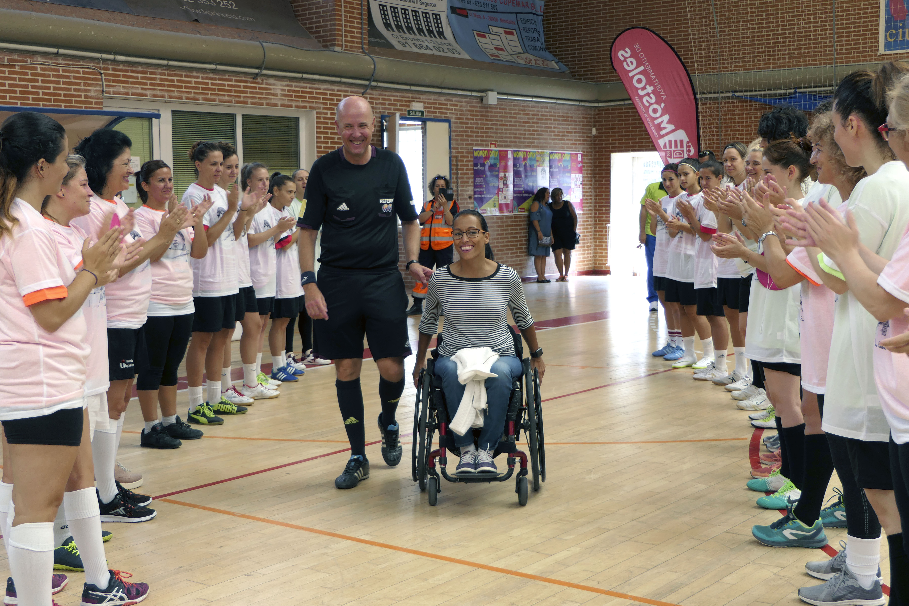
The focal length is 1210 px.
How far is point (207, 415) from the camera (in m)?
7.352
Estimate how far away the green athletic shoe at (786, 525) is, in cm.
474.8
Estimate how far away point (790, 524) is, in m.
4.696
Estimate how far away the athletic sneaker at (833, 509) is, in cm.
496.9
